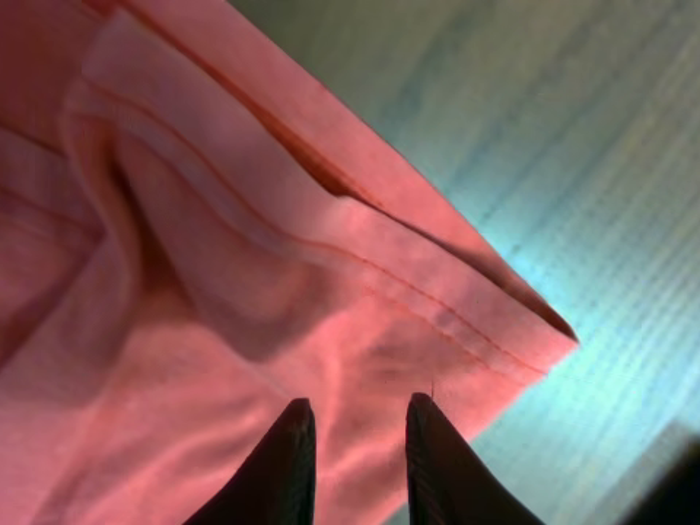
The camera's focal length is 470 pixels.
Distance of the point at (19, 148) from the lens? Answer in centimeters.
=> roughly 10.0 cm
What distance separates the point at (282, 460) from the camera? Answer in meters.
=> roughly 0.068 m
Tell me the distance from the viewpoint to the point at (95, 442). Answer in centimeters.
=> roughly 12.8 cm
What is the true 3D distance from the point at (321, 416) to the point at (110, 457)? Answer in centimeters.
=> roughly 5.9 cm
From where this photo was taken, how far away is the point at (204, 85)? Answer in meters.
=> roughly 0.100 m
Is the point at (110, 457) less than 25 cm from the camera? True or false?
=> true
